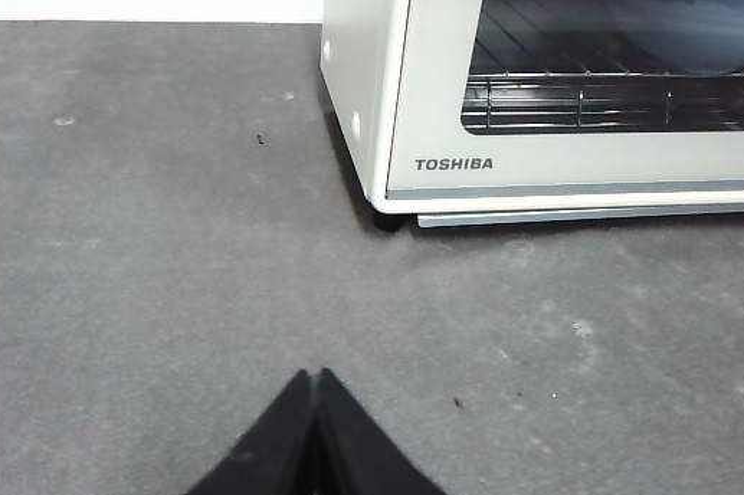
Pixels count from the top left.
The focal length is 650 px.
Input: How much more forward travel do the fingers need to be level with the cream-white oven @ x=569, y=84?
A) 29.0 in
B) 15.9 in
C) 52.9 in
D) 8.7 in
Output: D) 8.7 in
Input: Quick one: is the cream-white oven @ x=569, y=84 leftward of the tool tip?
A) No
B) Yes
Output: A) No
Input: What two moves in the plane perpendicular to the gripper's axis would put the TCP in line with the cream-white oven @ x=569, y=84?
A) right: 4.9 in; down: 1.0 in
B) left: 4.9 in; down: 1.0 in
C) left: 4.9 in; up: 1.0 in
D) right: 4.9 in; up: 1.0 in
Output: D) right: 4.9 in; up: 1.0 in
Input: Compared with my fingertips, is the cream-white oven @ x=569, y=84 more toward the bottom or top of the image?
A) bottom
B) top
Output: B) top
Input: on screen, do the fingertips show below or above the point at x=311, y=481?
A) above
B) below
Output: A) above
